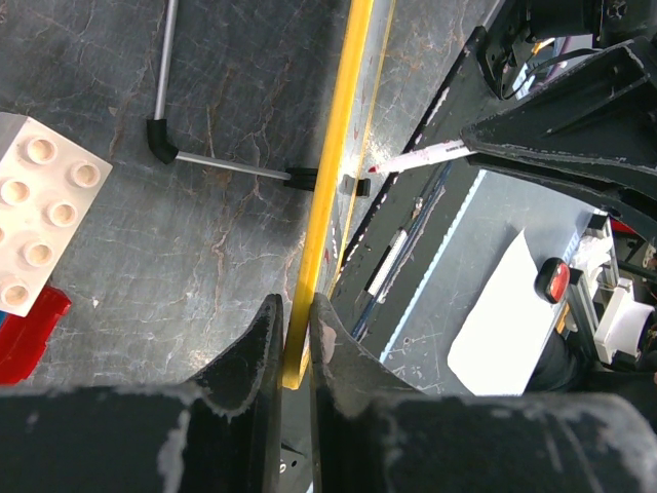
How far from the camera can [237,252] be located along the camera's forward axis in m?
0.303

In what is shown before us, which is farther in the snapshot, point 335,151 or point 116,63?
point 116,63

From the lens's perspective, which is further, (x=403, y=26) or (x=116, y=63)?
(x=403, y=26)

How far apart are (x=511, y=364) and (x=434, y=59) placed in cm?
50.7

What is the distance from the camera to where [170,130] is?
0.250m

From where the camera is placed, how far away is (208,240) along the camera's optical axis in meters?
0.285

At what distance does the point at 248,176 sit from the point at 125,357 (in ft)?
0.456

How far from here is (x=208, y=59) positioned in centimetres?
25.5

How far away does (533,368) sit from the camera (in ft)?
2.588

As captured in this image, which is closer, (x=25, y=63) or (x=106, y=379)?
(x=25, y=63)

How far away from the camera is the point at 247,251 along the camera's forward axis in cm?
30.9

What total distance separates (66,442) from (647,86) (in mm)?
251

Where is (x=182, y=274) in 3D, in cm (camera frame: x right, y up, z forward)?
(-9.4, -1.8, 27.8)

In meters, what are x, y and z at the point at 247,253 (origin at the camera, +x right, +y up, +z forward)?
(-0.057, -0.005, 0.309)

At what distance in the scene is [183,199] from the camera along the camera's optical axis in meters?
0.265

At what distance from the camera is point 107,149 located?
0.747 ft

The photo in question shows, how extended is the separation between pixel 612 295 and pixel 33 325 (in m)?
1.071
